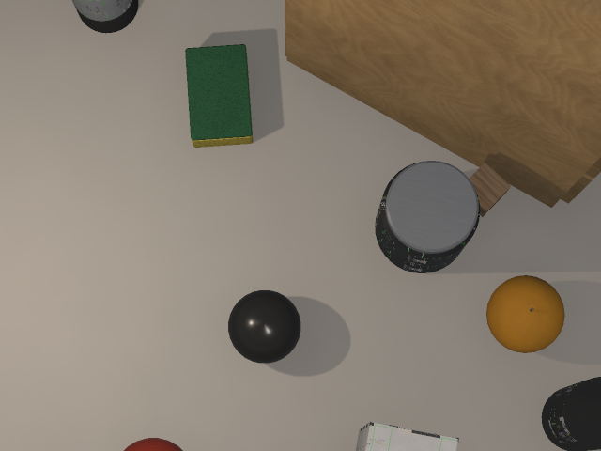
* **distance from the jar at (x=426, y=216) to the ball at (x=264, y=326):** 0.2 m.
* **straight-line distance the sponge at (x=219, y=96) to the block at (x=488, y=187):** 0.3 m.
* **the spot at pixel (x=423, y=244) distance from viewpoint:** 1.3 m.
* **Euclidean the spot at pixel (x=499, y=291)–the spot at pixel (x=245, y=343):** 0.2 m.
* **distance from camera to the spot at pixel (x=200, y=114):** 1.4 m.
